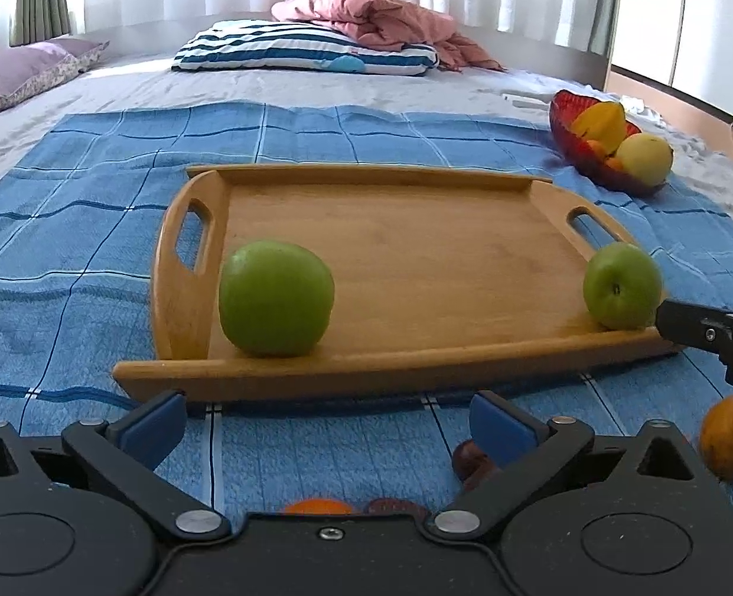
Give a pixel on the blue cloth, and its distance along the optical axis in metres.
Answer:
(38, 269), 0.262 metres

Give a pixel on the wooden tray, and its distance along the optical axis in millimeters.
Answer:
(392,245), 328 millimeters

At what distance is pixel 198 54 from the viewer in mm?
956

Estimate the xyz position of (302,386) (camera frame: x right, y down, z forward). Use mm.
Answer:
(-30, 41, 202)

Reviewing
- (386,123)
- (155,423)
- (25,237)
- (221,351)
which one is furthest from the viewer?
(386,123)

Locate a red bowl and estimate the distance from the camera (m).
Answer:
(569,142), 0.548 m

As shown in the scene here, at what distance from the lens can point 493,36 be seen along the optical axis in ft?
4.928

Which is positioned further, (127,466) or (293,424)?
(293,424)

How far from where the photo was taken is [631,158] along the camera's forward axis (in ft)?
1.684

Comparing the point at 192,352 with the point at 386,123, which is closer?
the point at 192,352

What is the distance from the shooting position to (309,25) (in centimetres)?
105.2

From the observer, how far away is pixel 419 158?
49.5 centimetres

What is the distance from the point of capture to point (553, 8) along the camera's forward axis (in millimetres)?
1442

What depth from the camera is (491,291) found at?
296mm

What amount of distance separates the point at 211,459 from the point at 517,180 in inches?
15.62

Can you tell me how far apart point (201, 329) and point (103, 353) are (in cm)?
5.8

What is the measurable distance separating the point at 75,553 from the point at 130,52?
1.778 meters

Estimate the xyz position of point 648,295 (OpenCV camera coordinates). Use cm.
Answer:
(18.2, -0.1, 24.2)

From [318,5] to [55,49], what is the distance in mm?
852

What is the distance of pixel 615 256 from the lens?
0.820 ft
